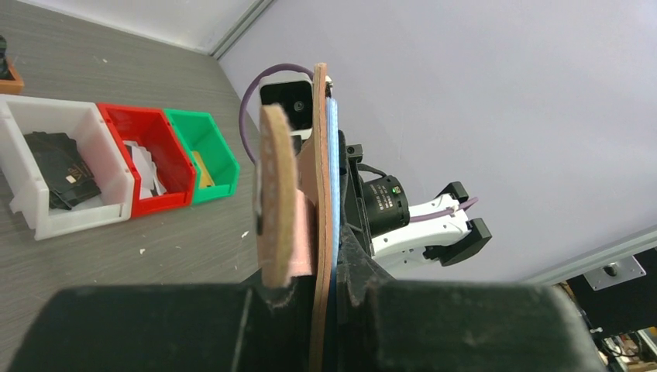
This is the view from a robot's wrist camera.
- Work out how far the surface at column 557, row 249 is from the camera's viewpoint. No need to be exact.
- 77 centimeters
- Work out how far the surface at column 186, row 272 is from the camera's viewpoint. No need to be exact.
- 57 centimeters
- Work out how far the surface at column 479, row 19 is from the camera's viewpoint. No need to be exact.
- 78 centimeters
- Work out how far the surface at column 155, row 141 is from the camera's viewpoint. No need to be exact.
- 62 centimeters
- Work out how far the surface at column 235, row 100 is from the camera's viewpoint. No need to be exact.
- 101 centimeters
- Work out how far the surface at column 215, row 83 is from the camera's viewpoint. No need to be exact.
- 96 centimeters
